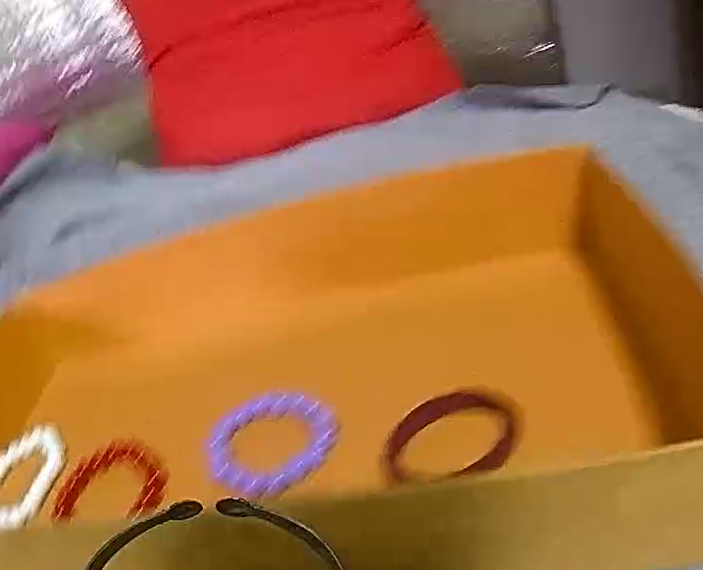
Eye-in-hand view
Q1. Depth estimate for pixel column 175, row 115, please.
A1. Around 764 mm.

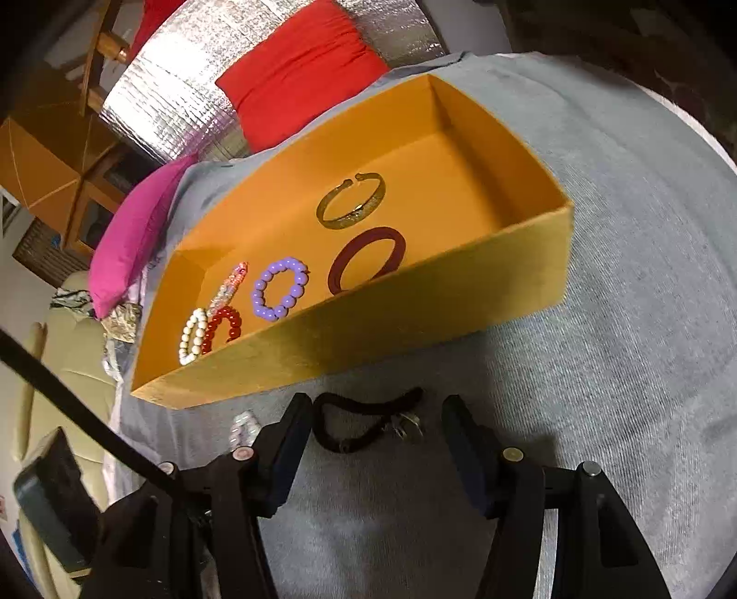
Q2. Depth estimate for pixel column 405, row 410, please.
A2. Around 131 mm.

